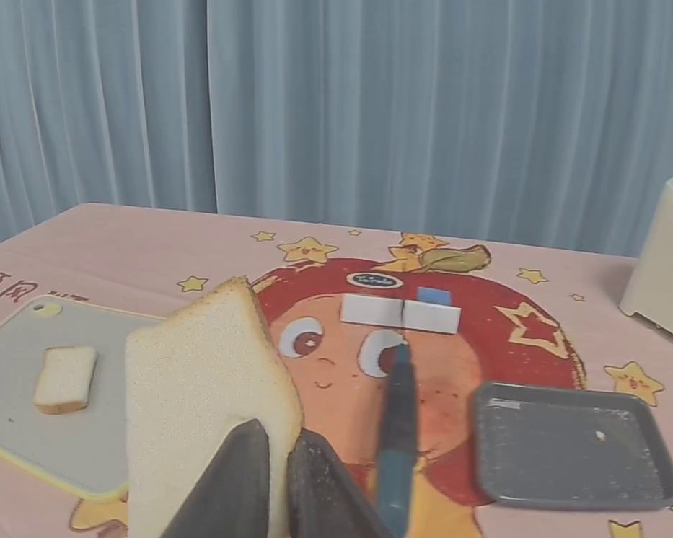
Need to know the nearer one: point (x=115, y=288) or the tray at pixel (x=543, y=457).
The tray at pixel (x=543, y=457)

Could you estimate how far point (x=309, y=213) is from the camera?
115.6 cm

Give me the depth of point (x=185, y=234).
55.4 cm

the depth at point (x=213, y=45)?
90.0 cm

Depth of point (x=231, y=376) from the viewer?
9.8 cm

depth of point (x=333, y=385)
30.5 cm

